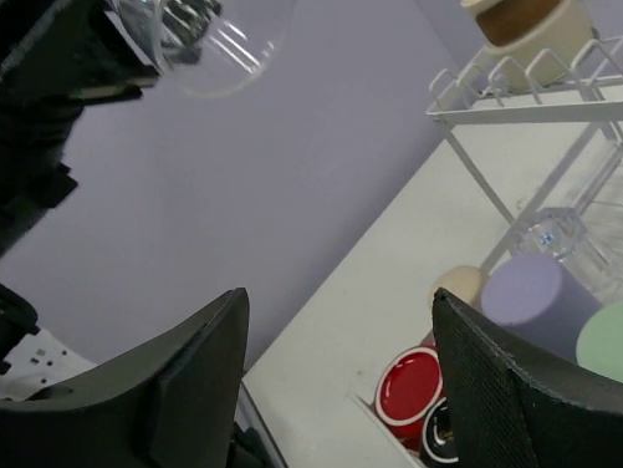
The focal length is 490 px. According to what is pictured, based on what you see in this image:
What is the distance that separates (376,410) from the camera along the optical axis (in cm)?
41.2

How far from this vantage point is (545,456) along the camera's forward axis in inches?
2.40

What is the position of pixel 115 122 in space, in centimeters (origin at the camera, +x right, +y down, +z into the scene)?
(-30.5, -17.4, 77.8)

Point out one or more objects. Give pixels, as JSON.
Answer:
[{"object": "clear cup", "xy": [202, 1]}]

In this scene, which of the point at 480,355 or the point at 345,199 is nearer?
the point at 480,355

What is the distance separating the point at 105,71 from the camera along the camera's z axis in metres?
0.23

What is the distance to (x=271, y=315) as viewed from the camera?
3.036 feet

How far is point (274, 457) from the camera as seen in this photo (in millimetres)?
653

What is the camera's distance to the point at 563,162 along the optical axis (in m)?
0.49

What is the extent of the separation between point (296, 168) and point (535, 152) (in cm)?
40.7

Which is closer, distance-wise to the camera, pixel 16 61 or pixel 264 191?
pixel 16 61

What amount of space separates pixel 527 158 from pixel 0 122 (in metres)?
0.66

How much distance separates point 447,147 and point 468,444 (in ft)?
2.87

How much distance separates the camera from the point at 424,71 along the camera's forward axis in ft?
3.15

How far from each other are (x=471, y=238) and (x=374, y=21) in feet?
1.56

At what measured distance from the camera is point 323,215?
36.63 inches

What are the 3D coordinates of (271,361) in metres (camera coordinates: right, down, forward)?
(-0.067, 0.218, 0.846)

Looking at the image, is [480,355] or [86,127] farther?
[86,127]
